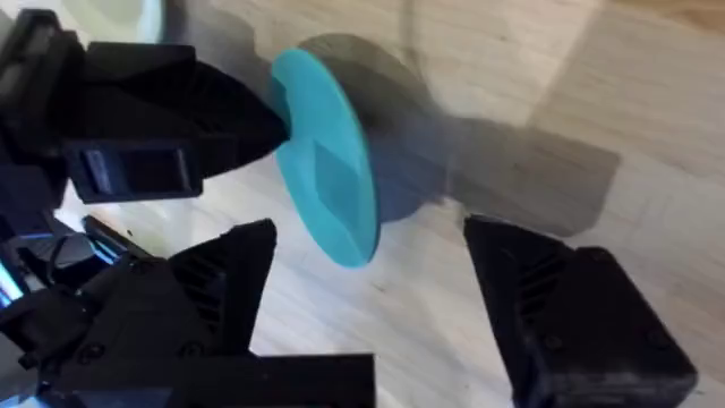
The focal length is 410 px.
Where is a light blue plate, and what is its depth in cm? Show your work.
Pixel: (323, 158)
Endpoints: (303, 51), (343, 266)
Span in pixels = √((343 − 303)² + (266 − 51)²) = 219 px
Real span ≈ 11.1 cm
Depth = focal length × real span ÷ span in pixels = 410 × 11.1 ÷ 219 = 20.8 cm
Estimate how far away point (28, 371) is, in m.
0.359
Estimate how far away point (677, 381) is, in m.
0.096
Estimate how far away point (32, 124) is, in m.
0.156
